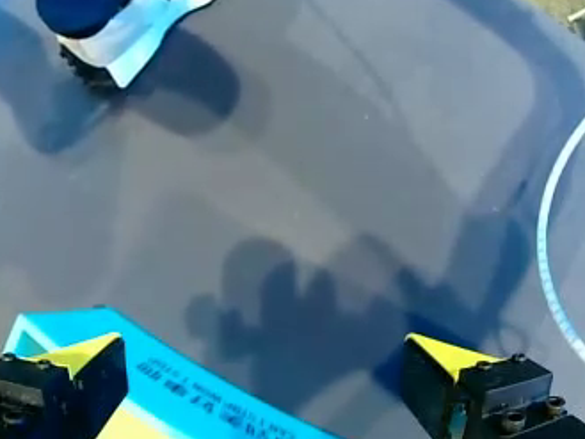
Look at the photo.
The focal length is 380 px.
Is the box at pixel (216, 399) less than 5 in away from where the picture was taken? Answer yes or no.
No
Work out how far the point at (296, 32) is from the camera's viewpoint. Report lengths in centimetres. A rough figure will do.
40 cm
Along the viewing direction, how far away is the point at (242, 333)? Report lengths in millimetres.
344 mm
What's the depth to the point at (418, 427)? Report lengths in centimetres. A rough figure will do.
33 cm
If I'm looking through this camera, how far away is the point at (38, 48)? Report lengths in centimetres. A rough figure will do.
39 cm
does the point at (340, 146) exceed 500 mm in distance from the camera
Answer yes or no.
No
